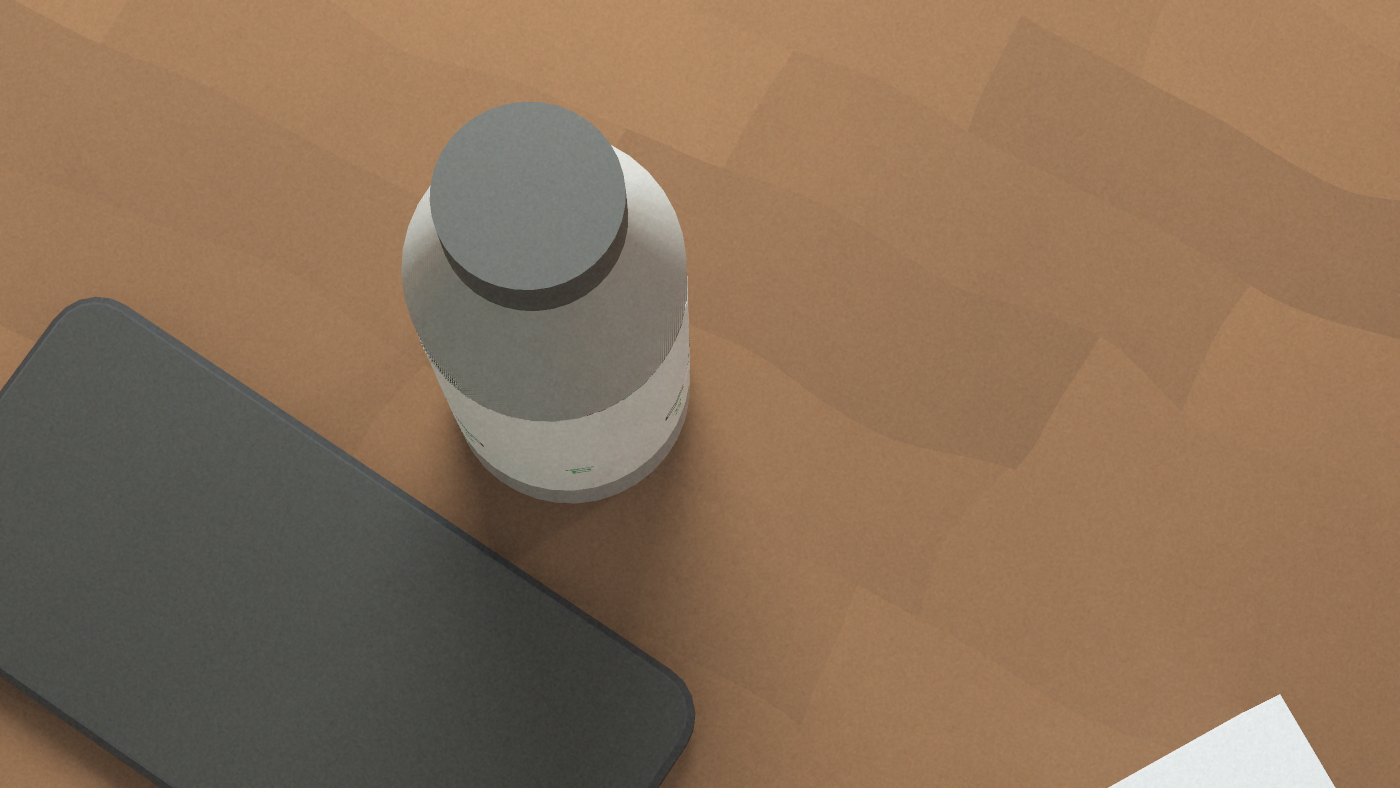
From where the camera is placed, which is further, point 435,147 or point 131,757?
point 435,147

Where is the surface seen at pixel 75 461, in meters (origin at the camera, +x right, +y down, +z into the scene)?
(-0.124, 0.013, 0.526)

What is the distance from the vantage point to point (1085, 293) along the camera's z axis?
54.1 cm

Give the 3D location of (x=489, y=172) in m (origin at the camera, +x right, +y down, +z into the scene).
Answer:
(-0.032, -0.034, 0.406)

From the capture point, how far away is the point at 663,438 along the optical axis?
514 millimetres

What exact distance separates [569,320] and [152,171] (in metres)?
0.159

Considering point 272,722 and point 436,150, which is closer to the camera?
point 272,722

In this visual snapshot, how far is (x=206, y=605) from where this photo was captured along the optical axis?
51.9 centimetres

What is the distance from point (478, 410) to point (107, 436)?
10.3 centimetres

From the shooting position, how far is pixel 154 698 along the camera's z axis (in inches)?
20.29

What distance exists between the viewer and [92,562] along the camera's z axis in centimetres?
52.1

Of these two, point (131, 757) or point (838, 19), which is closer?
point (131, 757)

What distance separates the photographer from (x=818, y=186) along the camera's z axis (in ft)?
1.791

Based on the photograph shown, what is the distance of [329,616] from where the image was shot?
0.519m

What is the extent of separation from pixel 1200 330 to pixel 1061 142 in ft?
0.158

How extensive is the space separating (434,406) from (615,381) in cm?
10.4

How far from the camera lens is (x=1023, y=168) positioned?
547 mm
